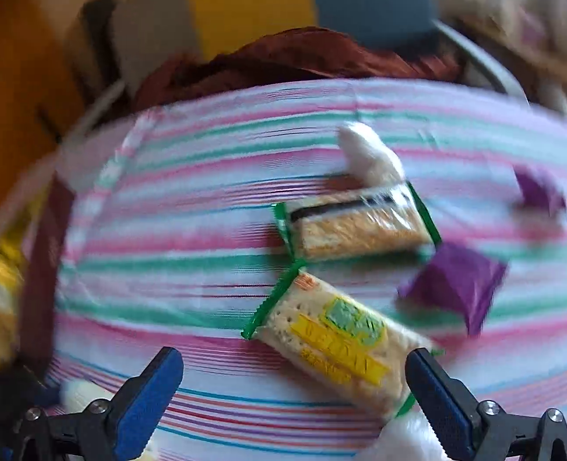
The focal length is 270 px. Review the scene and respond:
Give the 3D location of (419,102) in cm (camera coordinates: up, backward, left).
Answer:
(16.4, -27.7, -16.2)

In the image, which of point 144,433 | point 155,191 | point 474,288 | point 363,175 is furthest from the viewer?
point 155,191

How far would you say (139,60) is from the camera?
76.1cm

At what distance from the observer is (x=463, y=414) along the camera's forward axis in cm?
5.3

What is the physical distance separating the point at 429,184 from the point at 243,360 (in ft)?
0.651

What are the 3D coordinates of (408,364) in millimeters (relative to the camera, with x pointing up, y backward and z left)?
(-54, -94, -53)

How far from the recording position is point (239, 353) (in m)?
0.154

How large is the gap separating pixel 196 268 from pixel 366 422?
15.8 cm

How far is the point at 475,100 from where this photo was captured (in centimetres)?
27.4

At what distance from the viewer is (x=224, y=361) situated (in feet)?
0.499

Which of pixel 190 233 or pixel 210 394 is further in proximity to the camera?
pixel 190 233

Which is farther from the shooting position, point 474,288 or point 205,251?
point 205,251

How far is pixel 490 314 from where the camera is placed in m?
0.134

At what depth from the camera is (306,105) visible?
30.2 centimetres

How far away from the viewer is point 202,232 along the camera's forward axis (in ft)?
0.713

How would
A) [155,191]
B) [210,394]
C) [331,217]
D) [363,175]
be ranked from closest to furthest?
[210,394]
[331,217]
[363,175]
[155,191]

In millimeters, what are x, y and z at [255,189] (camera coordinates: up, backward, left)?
(35, -233, 24)

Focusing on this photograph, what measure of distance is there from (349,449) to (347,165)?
8.45 inches

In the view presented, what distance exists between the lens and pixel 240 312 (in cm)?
17.1

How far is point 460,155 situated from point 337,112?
0.140 meters

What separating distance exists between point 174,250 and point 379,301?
0.536 ft

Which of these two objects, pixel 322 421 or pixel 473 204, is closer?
pixel 322 421

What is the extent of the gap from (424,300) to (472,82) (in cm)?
52.7
